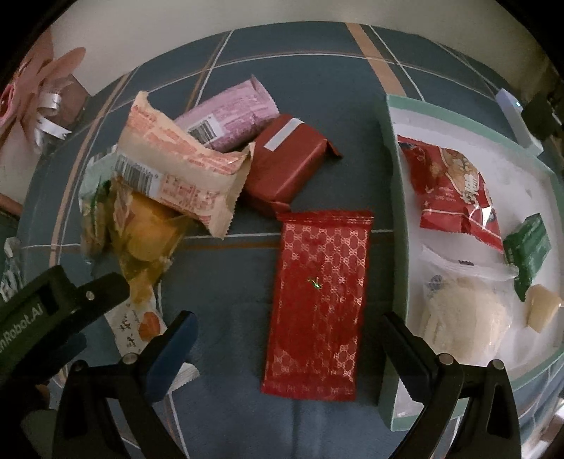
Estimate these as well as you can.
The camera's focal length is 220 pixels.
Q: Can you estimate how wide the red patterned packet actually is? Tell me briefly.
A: Roughly 2.1 in.
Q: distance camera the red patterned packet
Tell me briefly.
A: 4.9 in, roughly.
